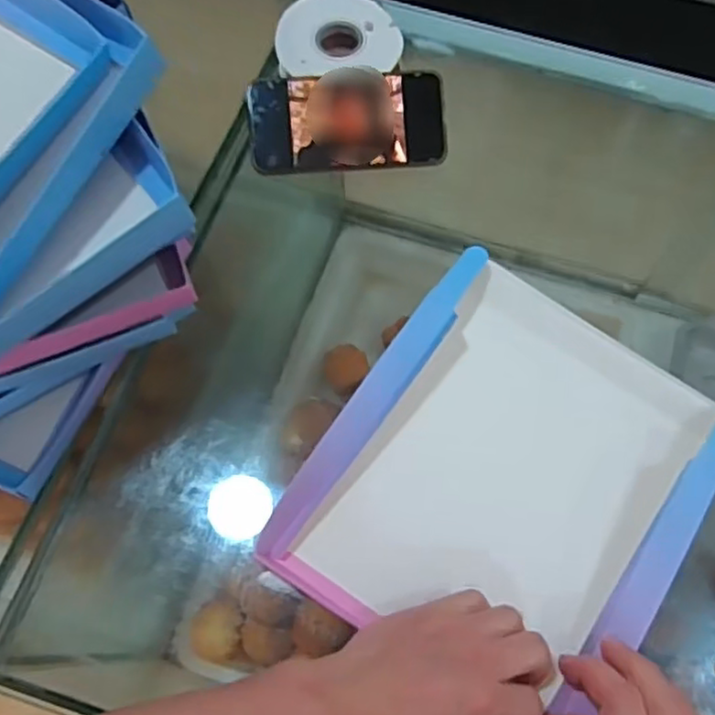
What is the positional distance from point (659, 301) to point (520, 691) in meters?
0.667

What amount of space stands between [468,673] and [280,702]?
0.102 m

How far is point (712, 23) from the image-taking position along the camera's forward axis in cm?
163.6

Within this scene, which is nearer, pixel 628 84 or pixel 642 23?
pixel 628 84

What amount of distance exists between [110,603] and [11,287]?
0.442 metres

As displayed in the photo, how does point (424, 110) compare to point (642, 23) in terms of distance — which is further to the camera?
point (642, 23)

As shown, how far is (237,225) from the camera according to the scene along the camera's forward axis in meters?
0.816

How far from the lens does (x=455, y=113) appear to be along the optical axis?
148.0cm

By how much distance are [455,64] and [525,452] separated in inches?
45.64

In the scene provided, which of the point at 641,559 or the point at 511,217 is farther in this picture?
the point at 511,217

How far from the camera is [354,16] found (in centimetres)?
60.9

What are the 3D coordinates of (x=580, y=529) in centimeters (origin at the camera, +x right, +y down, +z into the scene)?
(16.0, 12.3, 45.7)

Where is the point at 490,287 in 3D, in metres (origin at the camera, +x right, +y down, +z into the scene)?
(0.103, -0.053, 0.511)

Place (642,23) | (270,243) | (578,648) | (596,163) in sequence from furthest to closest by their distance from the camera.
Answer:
(642,23)
(596,163)
(270,243)
(578,648)

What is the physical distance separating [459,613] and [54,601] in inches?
18.35

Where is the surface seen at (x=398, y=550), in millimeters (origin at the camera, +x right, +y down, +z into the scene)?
(31, 142, 475)

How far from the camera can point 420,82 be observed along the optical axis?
572 millimetres

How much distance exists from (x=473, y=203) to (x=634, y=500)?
1189 mm

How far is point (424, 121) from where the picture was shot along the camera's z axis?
1.888 ft

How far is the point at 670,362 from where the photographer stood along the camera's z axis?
81.9cm

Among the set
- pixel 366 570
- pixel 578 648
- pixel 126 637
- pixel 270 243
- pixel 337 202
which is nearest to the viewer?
pixel 578 648

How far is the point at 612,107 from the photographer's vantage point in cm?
144.4

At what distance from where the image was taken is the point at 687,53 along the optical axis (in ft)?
5.573
